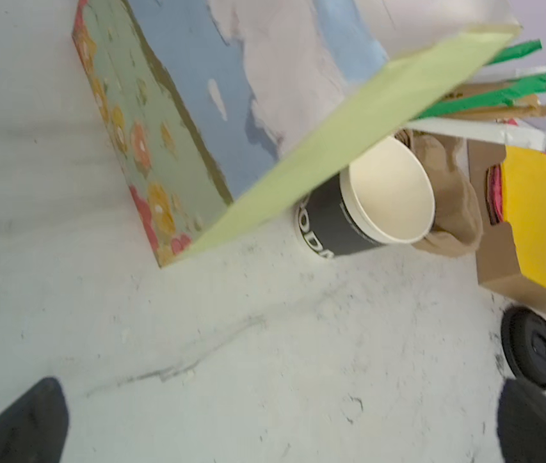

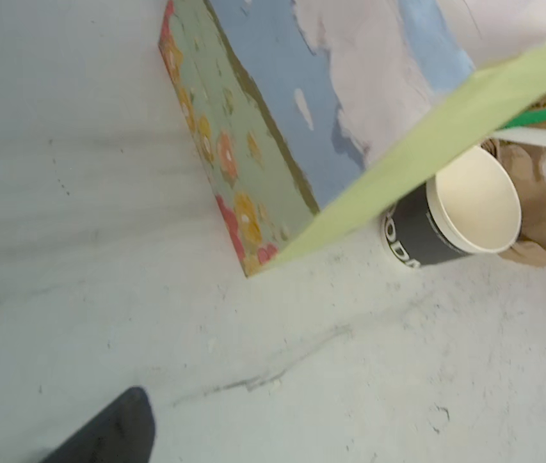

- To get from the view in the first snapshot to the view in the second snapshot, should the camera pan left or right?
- Left
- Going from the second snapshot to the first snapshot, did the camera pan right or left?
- Right
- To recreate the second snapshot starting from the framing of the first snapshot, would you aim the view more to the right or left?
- Left
